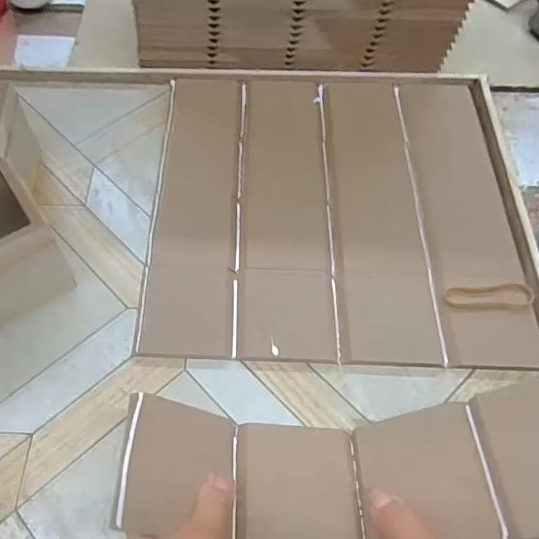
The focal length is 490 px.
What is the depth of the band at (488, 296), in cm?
42.4
